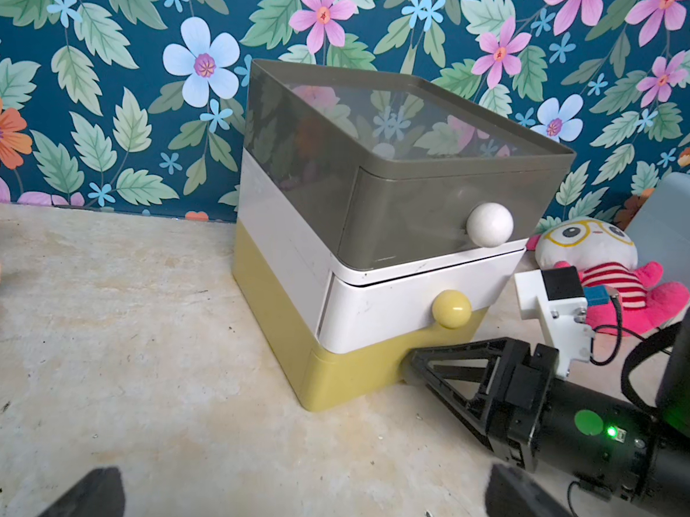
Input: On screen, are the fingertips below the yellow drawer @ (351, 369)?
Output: Yes.
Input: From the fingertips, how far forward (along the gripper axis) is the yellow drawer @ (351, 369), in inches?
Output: 7.1 in from the fingertips.
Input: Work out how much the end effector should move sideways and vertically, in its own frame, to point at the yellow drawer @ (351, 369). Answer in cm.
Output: Go 3.1 cm to the right and 12.2 cm down.
